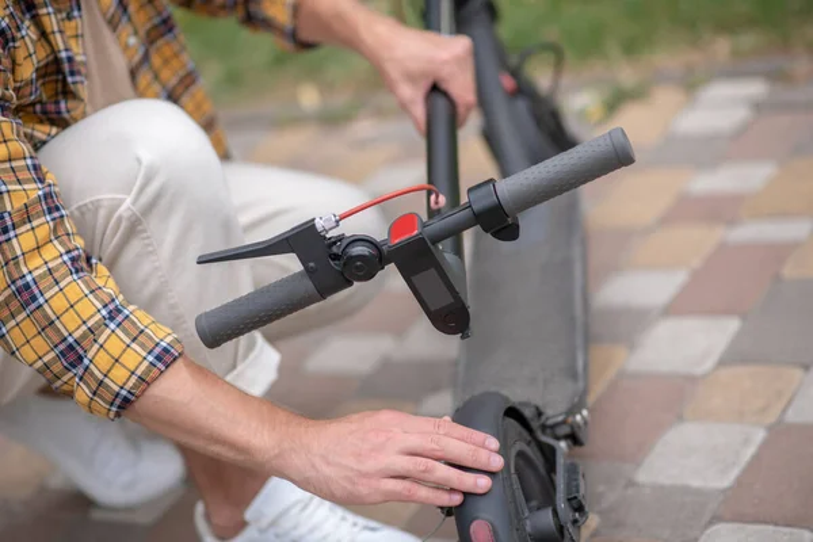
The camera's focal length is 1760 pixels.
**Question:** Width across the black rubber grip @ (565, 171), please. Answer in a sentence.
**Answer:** The span of the black rubber grip @ (565, 171) from edge to edge is 0.03 m.

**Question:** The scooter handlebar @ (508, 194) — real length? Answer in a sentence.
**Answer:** Based on the photo, the length of the scooter handlebar @ (508, 194) is estimated at 0.42 m.

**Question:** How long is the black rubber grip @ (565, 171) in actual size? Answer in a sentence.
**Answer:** In the real world, the longest dimension of the black rubber grip @ (565, 171) is about 0.12 m.

